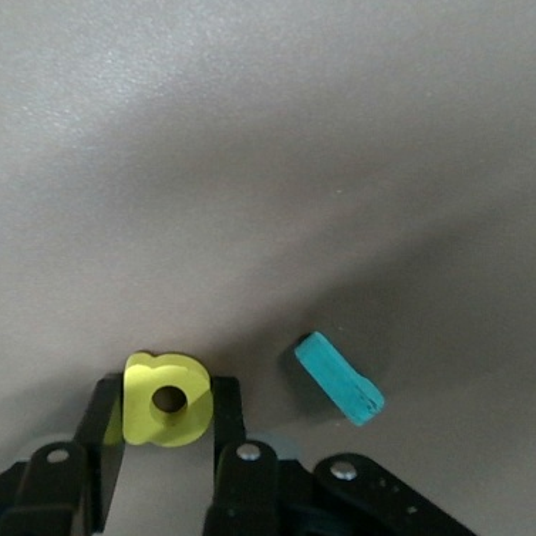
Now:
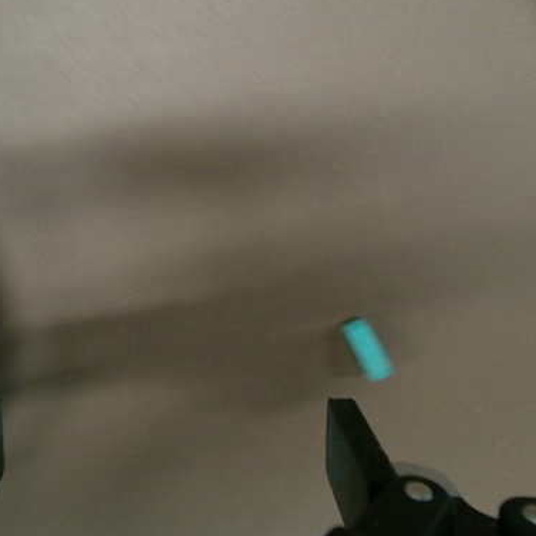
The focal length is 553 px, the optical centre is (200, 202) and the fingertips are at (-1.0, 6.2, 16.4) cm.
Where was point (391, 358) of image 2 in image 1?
[375, 388]
